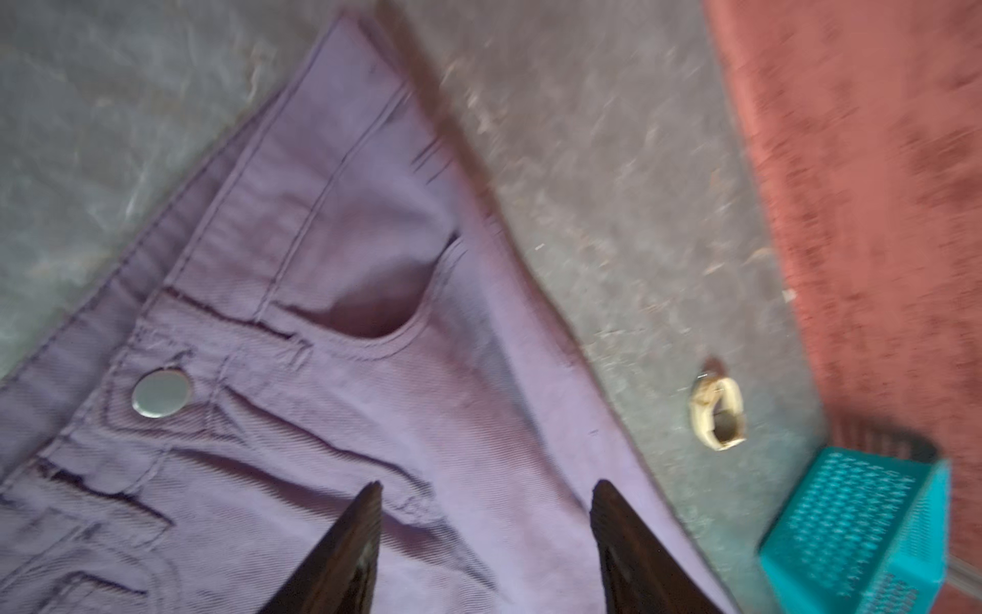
lateral offset of the metal button from the gripper fingers in cm?

Left: 14.2 cm.

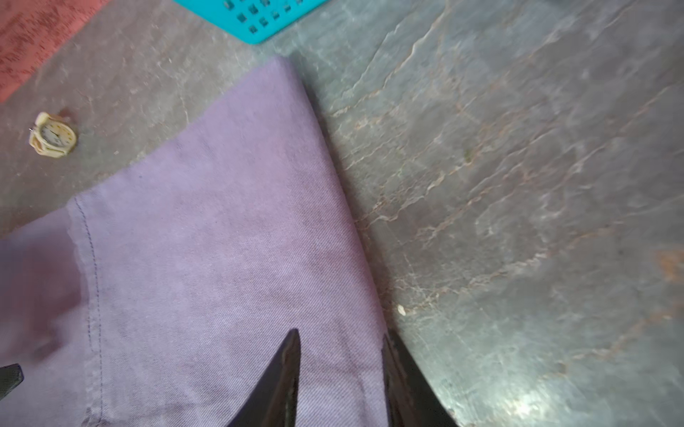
lateral offset of the small wristwatch at <53, 134> from the gripper fingers in cm?

Left: 32.8 cm.

